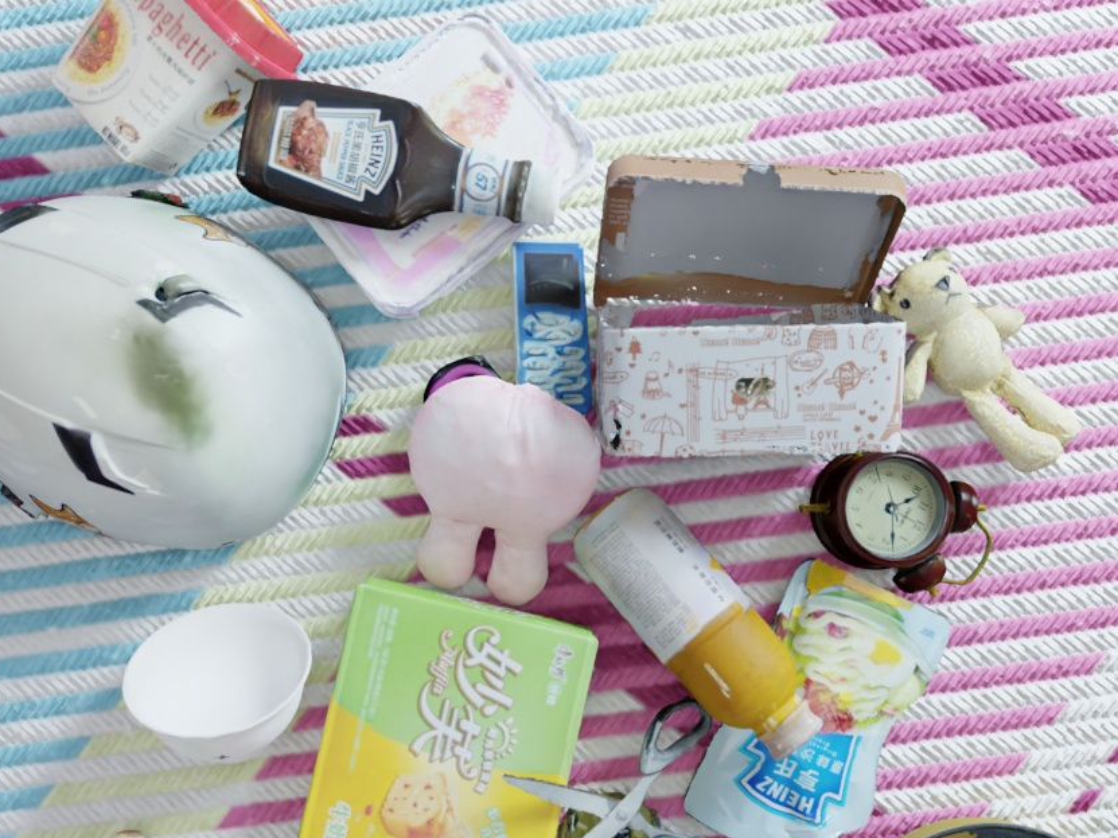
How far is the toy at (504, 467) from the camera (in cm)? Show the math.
Opposite edges: (537, 386), (437, 587)
Physical size: about 14.2 cm
Apparent size = sqrt((537 - 437)^2 + (587 - 386)^2) = 225 px
Focal length: about 1230 px
Distance = focal length * physical size / apparent size = 1230 * 14.2 / 225 = 77.6 cm
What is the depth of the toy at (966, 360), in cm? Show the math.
Opposite edges: (880, 287), (1069, 443)
Physical size: about 15.6 cm
Apparent size = sqrt((1069 - 880)^2 + (443 - 287)^2) = 245 px
Distance = focal length * physical size / apparent size = 1230 * 15.6 / 245 = 78.3 cm
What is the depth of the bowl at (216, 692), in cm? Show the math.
Opposite edges: (122, 681), (307, 681)
Physical size: about 11.8 cm
Apparent size = 307 - 122 = 185 px
Distance = focal length * physical size / apparent size = 1230 * 11.8 / 185 = 78.5 cm
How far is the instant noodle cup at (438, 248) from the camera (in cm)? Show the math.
Opposite edges: (330, 250), (540, 75)
Physical size: about 17.9 cm
Apparent size = sqrt((540 - 330)^2 + (250 - 75)^2) = 273 px
Distance = focal length * physical size / apparent size = 1230 * 17.9 / 273 = 80.6 cm
